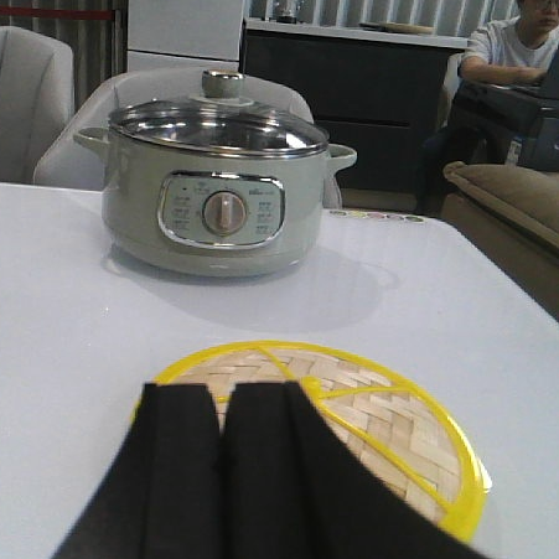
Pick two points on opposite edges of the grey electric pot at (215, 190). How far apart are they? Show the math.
Actual size ≈ 25.2 cm
Edges: (110, 114), (310, 247)
Size in the image = √((310 - 110)² + (247 - 114)²) = 240 px
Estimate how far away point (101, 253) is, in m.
0.675
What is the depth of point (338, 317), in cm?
58.5
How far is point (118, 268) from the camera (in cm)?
64.4
